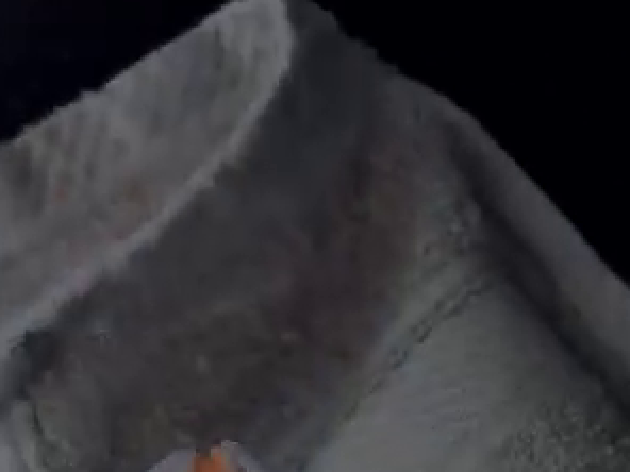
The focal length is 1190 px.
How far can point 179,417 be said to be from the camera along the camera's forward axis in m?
0.194

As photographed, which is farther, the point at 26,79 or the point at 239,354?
the point at 26,79

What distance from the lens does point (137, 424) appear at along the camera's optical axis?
19.2 cm

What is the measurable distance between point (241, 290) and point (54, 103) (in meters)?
0.110

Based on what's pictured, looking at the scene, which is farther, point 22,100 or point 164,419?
point 22,100

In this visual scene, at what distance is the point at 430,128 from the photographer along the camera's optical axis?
8.21 inches

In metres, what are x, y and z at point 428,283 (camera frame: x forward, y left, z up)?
(0.200, -0.019, -0.008)

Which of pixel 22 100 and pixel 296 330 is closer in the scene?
pixel 296 330

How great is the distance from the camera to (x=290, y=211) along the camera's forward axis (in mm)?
197

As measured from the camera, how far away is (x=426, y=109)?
21.1 centimetres

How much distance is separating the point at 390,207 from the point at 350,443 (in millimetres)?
41

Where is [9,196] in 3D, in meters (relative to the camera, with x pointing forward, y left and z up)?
(0.204, 0.054, 0.007)

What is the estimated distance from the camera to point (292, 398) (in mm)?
197

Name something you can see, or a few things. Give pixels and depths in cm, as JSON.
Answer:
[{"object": "towel", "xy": [430, 368], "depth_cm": 19.5}]

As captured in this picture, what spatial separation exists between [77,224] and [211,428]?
0.042 metres

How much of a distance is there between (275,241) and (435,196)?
1.16 inches

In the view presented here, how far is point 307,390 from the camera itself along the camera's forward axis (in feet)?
0.649

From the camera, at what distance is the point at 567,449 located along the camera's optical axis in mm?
183
